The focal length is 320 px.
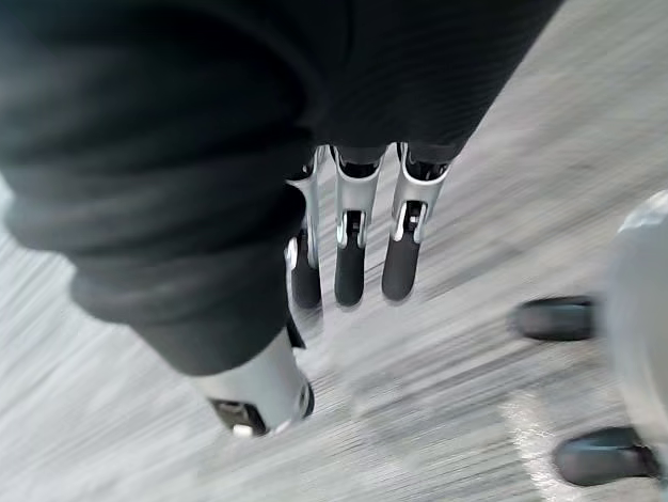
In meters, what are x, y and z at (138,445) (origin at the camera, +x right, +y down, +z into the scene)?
(-0.577, 0.574, 0.919)

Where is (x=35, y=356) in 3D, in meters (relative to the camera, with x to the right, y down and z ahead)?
(-1.156, 0.407, 1.205)

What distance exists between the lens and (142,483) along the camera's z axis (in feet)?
2.95

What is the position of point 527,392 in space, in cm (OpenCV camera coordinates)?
(31.8, 23.3, 53.3)

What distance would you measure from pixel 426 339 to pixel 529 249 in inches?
9.28

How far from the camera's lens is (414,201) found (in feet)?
0.44

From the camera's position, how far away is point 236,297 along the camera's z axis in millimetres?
62

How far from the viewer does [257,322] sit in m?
0.07

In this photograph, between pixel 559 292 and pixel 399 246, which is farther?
pixel 559 292

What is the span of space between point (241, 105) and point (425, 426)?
669 mm

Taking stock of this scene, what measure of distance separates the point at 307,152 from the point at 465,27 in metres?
0.04

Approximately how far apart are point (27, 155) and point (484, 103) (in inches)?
3.77

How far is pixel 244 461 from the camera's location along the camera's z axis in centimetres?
75.0

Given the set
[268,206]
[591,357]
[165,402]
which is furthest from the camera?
[165,402]

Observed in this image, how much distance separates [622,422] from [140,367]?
1.11 metres

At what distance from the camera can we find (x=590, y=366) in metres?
0.50

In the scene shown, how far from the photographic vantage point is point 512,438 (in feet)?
1.75

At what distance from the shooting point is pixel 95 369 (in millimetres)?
1035

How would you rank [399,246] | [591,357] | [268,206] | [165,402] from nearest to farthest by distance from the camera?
1. [268,206]
2. [399,246]
3. [591,357]
4. [165,402]

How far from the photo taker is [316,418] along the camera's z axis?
0.68 meters

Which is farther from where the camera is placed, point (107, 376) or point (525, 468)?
point (107, 376)

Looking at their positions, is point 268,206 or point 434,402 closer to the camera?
point 268,206

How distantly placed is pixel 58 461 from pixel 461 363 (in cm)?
142.8
